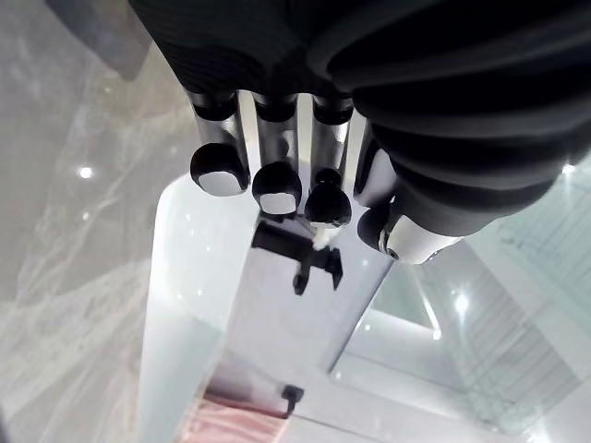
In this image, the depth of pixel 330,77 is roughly 6 cm.
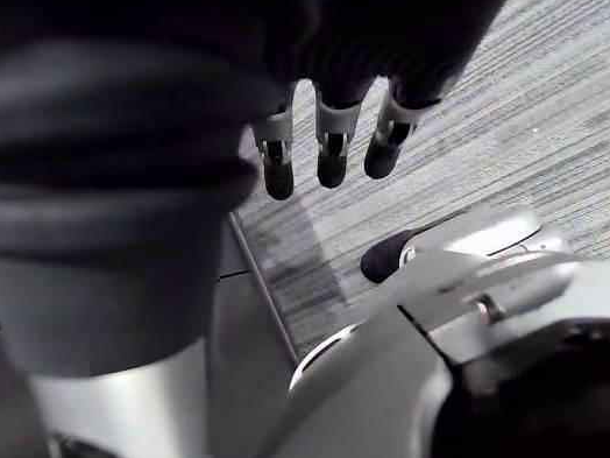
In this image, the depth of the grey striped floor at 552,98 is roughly 51 cm.
